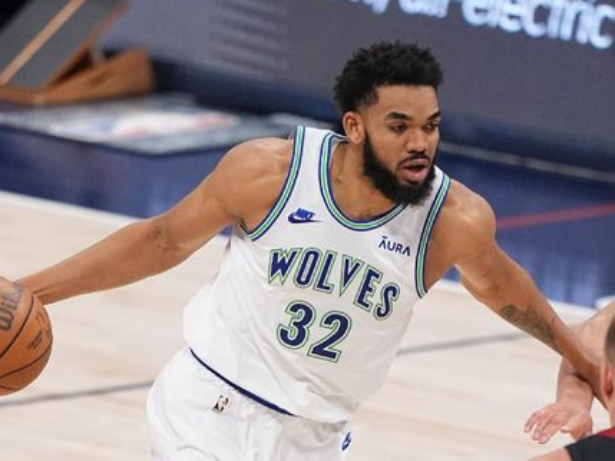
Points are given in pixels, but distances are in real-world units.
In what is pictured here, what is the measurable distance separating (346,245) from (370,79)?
0.40 meters

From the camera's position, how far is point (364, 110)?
10.8 m

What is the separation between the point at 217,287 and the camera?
1130 centimetres

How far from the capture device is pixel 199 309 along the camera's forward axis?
11.4m

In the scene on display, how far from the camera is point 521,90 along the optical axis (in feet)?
82.4

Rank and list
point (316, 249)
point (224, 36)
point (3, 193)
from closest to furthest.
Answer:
point (316, 249), point (3, 193), point (224, 36)

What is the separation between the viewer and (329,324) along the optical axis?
10898mm

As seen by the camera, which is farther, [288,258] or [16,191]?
[16,191]

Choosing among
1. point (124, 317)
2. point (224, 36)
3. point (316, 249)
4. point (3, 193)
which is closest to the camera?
point (316, 249)

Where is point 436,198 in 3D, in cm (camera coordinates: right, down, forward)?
(31, -8, 1105)

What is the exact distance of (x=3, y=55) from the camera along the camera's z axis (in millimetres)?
27364

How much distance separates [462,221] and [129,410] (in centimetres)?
613

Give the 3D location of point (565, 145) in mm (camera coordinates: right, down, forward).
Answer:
(1389, -459, 24982)

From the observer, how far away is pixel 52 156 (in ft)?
81.1

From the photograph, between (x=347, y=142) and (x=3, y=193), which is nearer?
(x=347, y=142)

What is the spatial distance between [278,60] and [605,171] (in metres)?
2.48

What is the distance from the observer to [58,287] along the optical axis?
11.5 meters

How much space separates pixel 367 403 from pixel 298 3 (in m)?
9.12

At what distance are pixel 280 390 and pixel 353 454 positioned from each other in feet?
17.7

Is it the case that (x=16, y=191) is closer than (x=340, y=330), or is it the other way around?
(x=340, y=330)

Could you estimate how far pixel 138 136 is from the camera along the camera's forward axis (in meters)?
25.6

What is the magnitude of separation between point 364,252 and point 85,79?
16265mm

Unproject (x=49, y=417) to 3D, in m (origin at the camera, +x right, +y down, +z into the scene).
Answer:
(-0.93, 0.68, 16.77)
